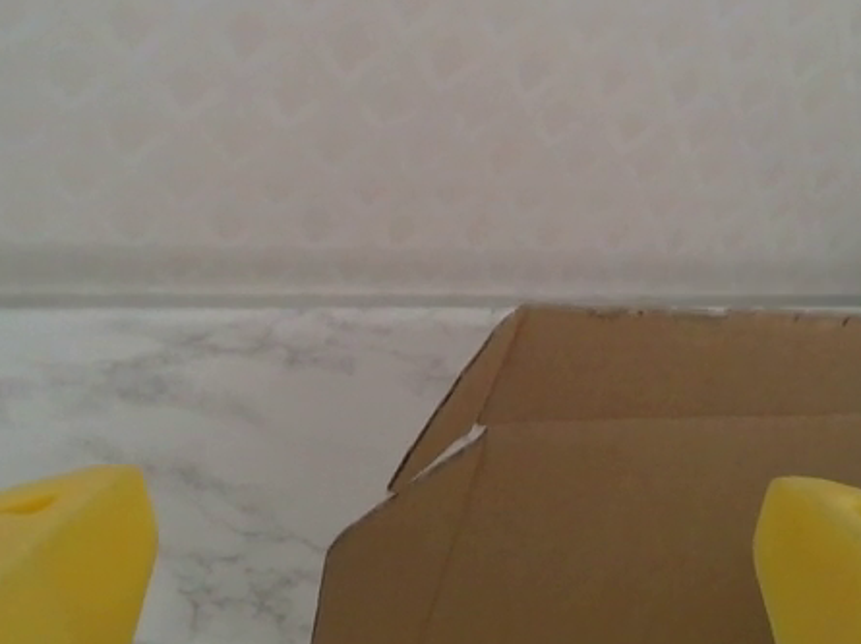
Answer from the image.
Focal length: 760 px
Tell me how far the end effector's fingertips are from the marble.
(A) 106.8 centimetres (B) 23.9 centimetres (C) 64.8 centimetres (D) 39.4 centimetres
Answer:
D
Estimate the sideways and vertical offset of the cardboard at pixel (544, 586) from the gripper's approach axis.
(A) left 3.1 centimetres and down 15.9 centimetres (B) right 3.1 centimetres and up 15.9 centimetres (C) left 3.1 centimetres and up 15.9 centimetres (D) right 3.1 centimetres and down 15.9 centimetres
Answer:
D
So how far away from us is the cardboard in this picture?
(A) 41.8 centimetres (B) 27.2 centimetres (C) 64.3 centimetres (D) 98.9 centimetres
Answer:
B
